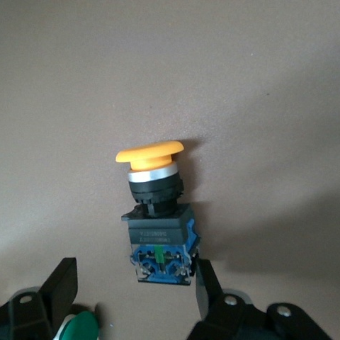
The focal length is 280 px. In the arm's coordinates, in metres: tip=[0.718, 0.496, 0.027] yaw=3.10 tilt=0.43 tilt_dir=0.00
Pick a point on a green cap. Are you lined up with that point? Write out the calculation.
Green cap: at (80, 327)
Going straight down, the gripper lands at: (138, 270)
Error right in the picture ≈ -0.052 m
Error up in the picture ≈ -0.057 m
Picture right, in the arm's axes = (cos(yaw), sin(yaw)) = (cos(3.10), sin(3.10)) = (-0.999, 0.042)
Picture up, in the arm's axes = (-sin(yaw), cos(yaw)) = (-0.042, -0.999)
Move = error right * picture right + error up * picture up = -0.052 * (-0.999, 0.042) + (-0.057) * (-0.042, -0.999) = (0.054, 0.055) m
Target = tip + move = (0.718, 0.496) + (0.054, 0.055) = (0.772, 0.551) m
Distance to move = sqrt(0.054^2 + 0.055^2) = 0.077 m
Lined up (within 0.02 m)? 0.077 >= 0.02, so no
